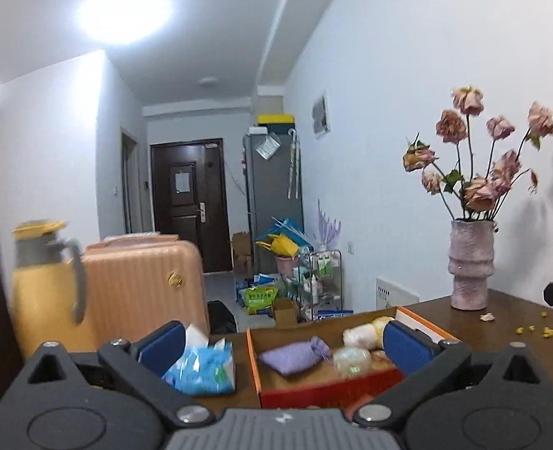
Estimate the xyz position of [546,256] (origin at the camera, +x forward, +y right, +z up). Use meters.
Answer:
(0.611, 0.744, -0.070)

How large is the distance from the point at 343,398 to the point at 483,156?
893 mm

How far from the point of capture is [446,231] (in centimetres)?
109.5

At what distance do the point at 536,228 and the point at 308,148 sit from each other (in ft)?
7.72

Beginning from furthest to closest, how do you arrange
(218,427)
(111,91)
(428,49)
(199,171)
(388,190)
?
(199,171) → (111,91) → (388,190) → (428,49) → (218,427)

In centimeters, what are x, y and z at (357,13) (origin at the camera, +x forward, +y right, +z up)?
(153.5, 47.9, 130.6)

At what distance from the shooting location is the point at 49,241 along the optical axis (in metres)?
0.37

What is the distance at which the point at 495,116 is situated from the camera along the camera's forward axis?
759mm

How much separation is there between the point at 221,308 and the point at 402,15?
1.56 metres

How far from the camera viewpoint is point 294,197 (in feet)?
10.62

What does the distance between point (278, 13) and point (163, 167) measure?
315.4 cm

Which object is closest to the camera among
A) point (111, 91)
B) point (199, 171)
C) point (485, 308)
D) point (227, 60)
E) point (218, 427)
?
point (218, 427)

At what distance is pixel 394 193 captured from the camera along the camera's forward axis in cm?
148.0

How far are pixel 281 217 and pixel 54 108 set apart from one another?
2.61 m

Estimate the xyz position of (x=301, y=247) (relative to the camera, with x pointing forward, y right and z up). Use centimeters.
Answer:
(266.1, 21.0, -19.0)

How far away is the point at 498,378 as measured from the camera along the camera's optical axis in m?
0.06

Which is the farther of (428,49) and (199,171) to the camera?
(199,171)

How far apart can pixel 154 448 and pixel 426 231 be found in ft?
4.48

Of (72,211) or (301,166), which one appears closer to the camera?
(72,211)

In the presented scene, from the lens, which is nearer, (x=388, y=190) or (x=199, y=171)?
(x=388, y=190)

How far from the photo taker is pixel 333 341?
0.59 meters

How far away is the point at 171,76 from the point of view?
11.044 feet

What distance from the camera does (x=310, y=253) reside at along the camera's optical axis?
2.30 metres
